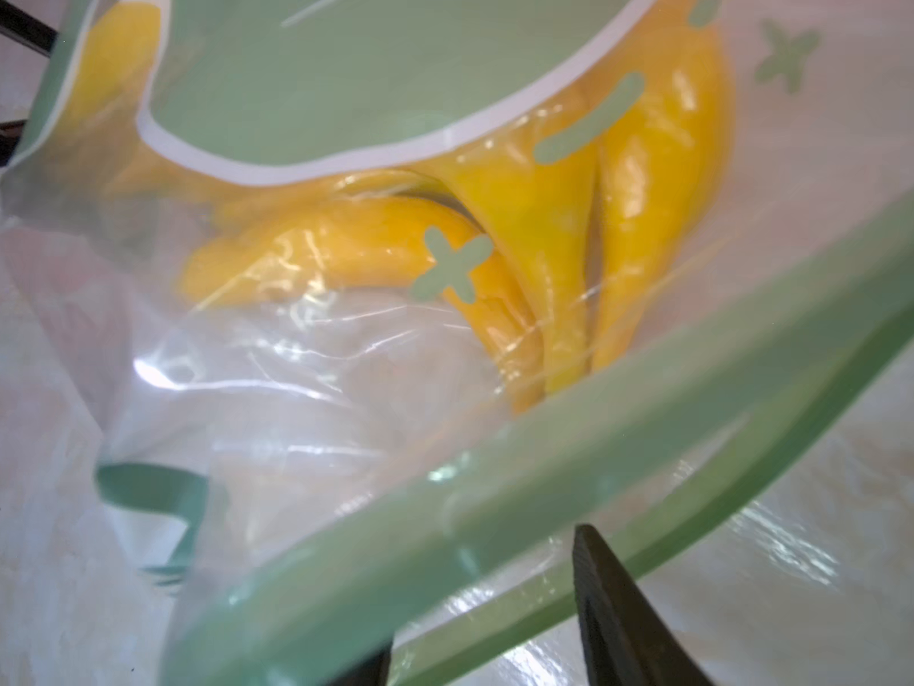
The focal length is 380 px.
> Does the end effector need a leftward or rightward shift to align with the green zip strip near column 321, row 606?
Left.
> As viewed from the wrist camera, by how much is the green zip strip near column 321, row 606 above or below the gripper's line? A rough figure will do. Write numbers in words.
Three inches down.
